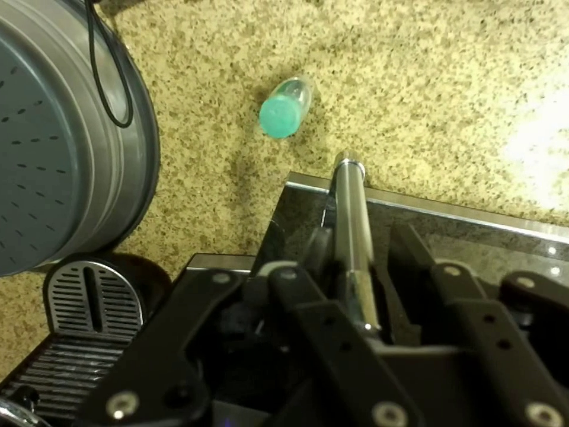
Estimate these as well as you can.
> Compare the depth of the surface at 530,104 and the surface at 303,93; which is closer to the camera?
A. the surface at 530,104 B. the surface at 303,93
B.
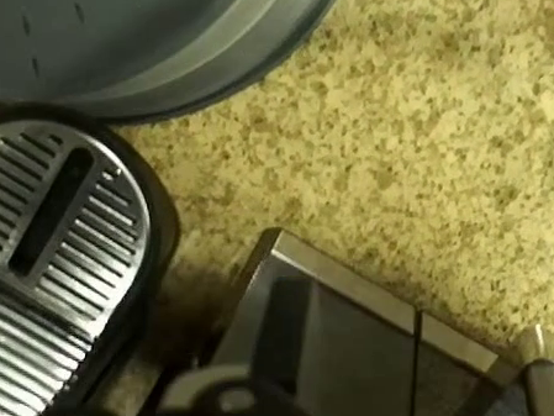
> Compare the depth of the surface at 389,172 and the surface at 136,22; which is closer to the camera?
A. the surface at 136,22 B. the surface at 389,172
A.
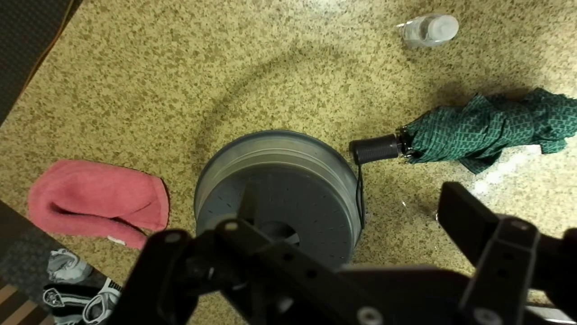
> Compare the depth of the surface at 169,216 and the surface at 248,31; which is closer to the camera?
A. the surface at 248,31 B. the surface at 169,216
A.
